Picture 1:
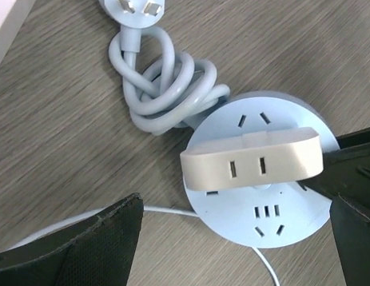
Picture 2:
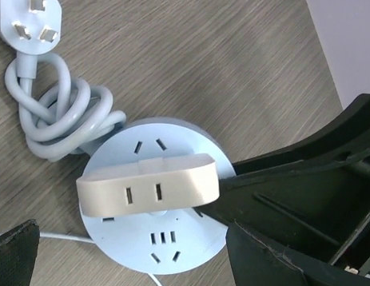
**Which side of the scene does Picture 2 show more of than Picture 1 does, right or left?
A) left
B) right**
B) right

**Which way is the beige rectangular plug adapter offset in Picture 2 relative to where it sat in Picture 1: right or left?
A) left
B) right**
A) left

